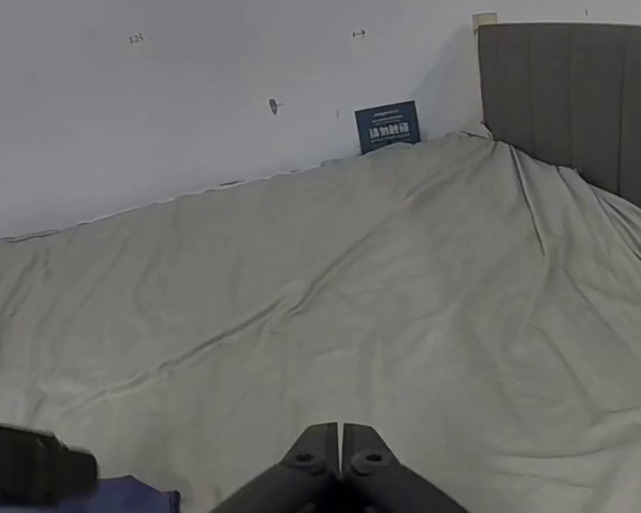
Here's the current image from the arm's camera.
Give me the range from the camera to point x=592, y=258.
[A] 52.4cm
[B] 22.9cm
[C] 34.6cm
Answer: A
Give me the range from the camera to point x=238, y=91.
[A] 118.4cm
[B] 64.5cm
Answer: A
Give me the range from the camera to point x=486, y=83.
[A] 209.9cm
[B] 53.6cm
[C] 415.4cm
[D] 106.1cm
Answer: D
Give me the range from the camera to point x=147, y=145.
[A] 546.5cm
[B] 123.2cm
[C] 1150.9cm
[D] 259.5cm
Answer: B
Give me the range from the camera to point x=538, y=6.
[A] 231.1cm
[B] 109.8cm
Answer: B
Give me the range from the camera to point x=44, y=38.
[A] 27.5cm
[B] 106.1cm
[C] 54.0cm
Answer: B
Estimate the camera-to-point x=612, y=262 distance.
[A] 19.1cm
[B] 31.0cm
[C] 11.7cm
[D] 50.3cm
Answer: D
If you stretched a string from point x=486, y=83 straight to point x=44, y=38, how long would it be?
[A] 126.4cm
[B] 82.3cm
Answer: A
